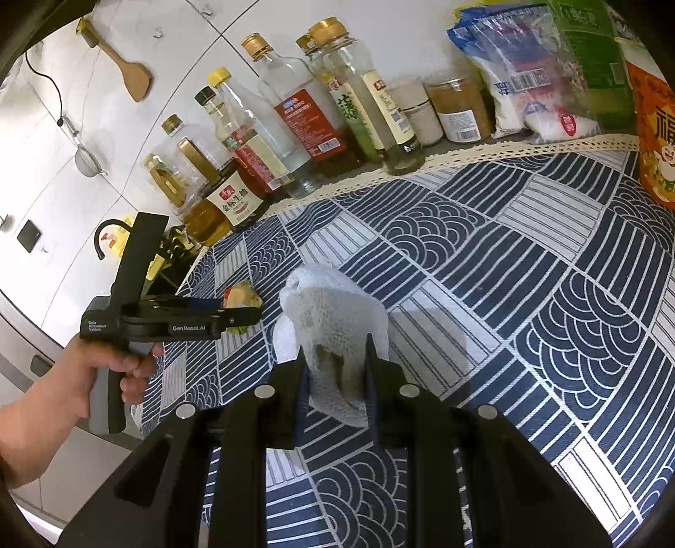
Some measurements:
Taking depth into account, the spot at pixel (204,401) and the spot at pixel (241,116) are 37.3 centimeters apart.
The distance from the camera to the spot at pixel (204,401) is 23.7 centimeters.
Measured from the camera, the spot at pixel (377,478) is 11.6 centimeters away.
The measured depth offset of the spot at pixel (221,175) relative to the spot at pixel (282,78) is 11.8 centimeters.
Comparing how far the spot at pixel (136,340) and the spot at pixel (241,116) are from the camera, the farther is the spot at pixel (241,116).
